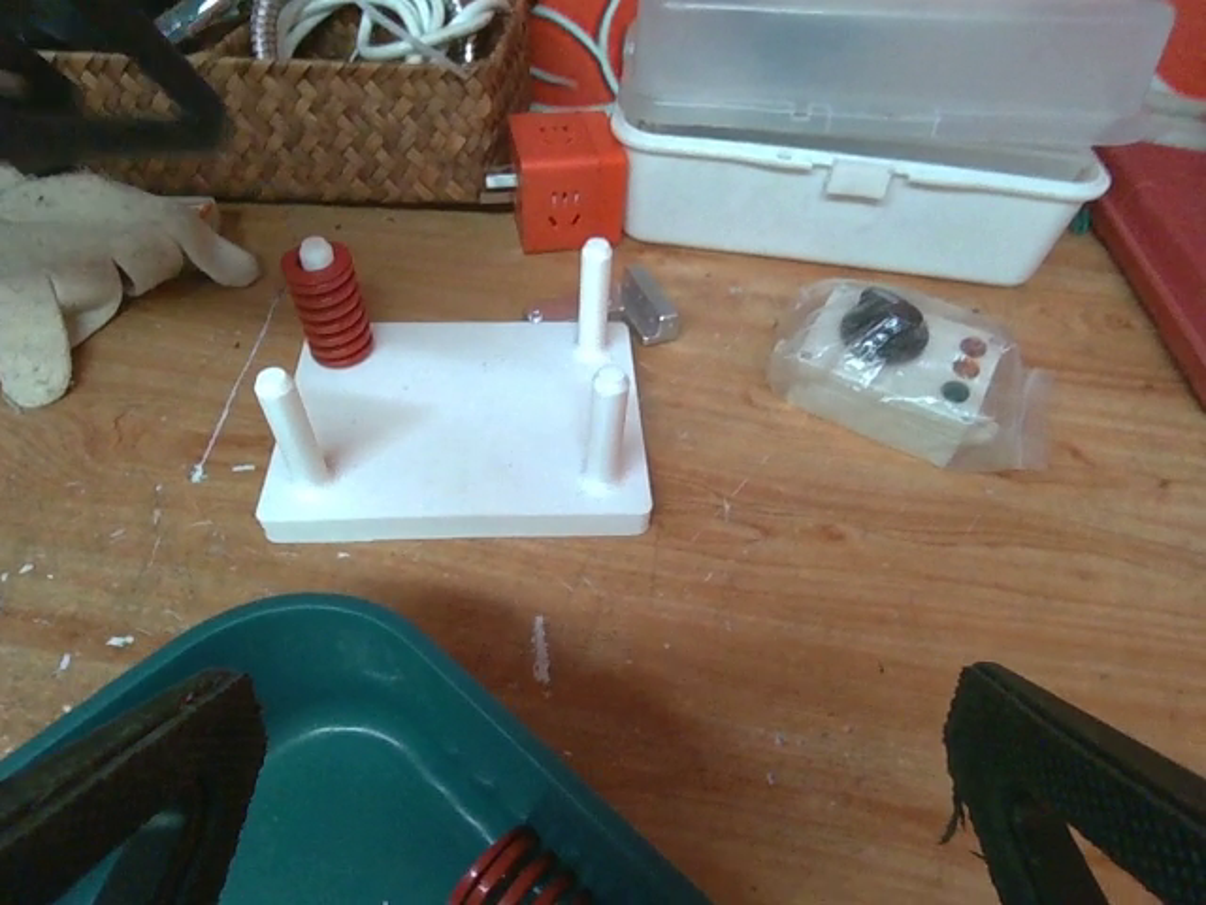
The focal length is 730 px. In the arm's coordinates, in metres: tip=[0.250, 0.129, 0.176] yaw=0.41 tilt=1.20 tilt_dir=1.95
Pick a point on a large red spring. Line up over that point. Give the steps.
Large red spring: pixel (321, 274)
Going straight down, the gripper lands: below the image
Error right in the image ≈ -0.116 m
Error up in the image ≈ 0.220 m
Image right, in the arm's axes = (cos(yaw), sin(yaw)) = (cos(0.41), sin(0.41)) = (0.917, 0.399)
Image up, in the arm's axes = (-sin(yaw), cos(yaw)) = (-0.399, 0.917)
Move = error right · image right + error up · image up = -0.116 · (0.917, 0.399) + 0.220 · (-0.399, 0.917) = (-0.194, 0.155) m
Goal = tip + move = (0.250, 0.129) + (-0.194, 0.155) = (0.056, 0.284) m
Distance to move = √((-0.194)² + 0.155²) = 0.248 m
Already lined up (within 0.02 m)? 0.248 ≥ 0.02, so no
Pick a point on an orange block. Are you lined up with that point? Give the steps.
Orange block: pixel (568, 155)
Going straight down, the gripper lands: below the image
Error right in the image ≈ -0.016 m
Error up in the image ≈ 0.342 m
Image right, in the arm's axes = (cos(yaw), sin(yaw)) = (cos(0.41), sin(0.41)) = (0.917, 0.399)
Image up, in the arm's axes = (-sin(yaw), cos(yaw)) = (-0.399, 0.917)
Move = error right · image right + error up · image up = -0.016 · (0.917, 0.399) + 0.342 · (-0.399, 0.917) = (-0.151, 0.307) m
Goal = tip + move = (0.250, 0.129) + (-0.151, 0.307) = (0.099, 0.436) m
Distance to move = √((-0.151)² + 0.307²) = 0.342 m
Lined up (within 0.02 m)? 0.342 ≥ 0.02, so no
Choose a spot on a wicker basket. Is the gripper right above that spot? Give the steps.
Wicker basket: pixel (325, 131)
Going straight down, the gripper lands: below the image
Error right in the image ≈ -0.153 m
Error up in the image ≈ 0.364 m
Image right, in the arm's axes = (cos(yaw), sin(yaw)) = (cos(0.41), sin(0.41)) = (0.917, 0.399)
Image up, in the arm's axes = (-sin(yaw), cos(yaw)) = (-0.399, 0.917)
Move = error right · image right + error up · image up = -0.153 · (0.917, 0.399) + 0.364 · (-0.399, 0.917) = (-0.286, 0.273) m
Goal = tip + move = (0.250, 0.129) + (-0.286, 0.273) = (-0.036, 0.402) m
Distance to move = √((-0.286)² + 0.273²) = 0.395 m
Lined up (within 0.02 m)? 0.395 ≥ 0.02, so no
